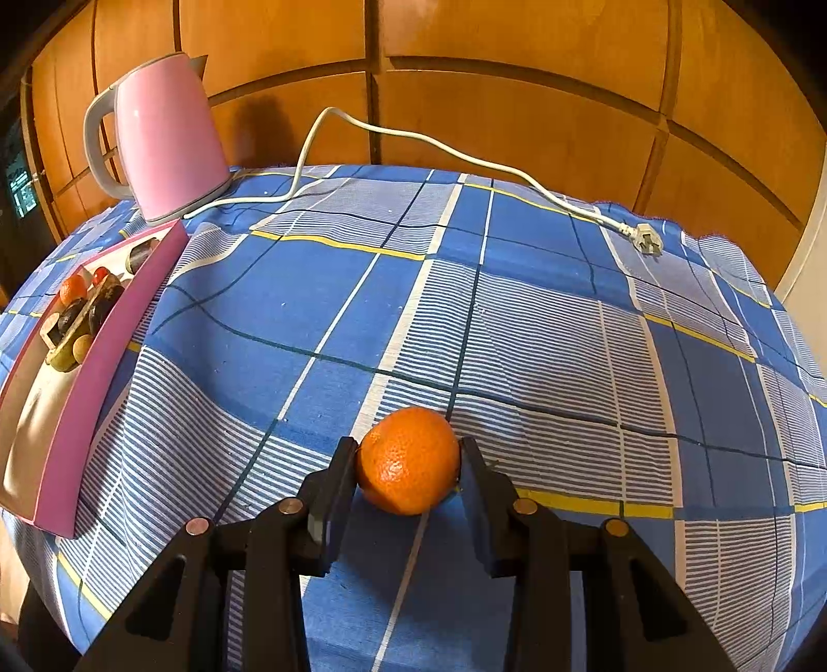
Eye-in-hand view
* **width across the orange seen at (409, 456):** 0.036 m
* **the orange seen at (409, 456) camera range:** 0.100 m
